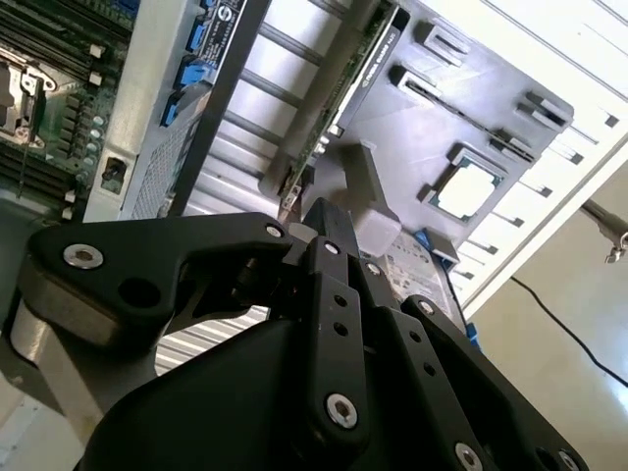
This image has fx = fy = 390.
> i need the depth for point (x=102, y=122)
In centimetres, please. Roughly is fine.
32cm
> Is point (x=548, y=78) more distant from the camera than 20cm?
yes
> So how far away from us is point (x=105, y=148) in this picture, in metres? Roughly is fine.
0.19m
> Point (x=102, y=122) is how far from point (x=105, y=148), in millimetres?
164mm
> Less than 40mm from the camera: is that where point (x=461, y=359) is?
no
